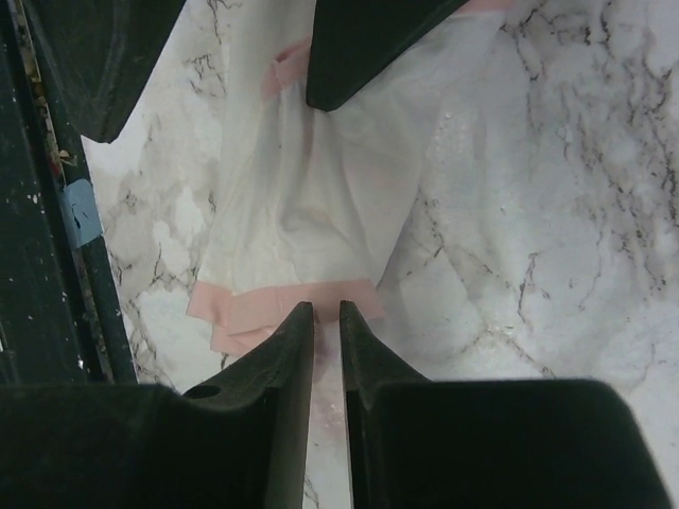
The surface at <366, 363> — depth? I need it in cm. Tell me briefly. Around 8.9 cm.
depth of the surface at <201, 40> relative to the surface at <639, 24>, how much more
I need it in cm. Tell me briefly. 2.8 cm.
how much behind the surface at <417, 85> is the surface at <77, 231>
I need it in cm. Tell me briefly. About 6.1 cm further away.
Tell me the distance from the camera to the surface at <499, 119>. I need it in cm. Tell me briefly. Somewhere near 16.9 cm.
Judge whether the surface at <598, 362> lies more than 30 cm away from the camera. True or false? false
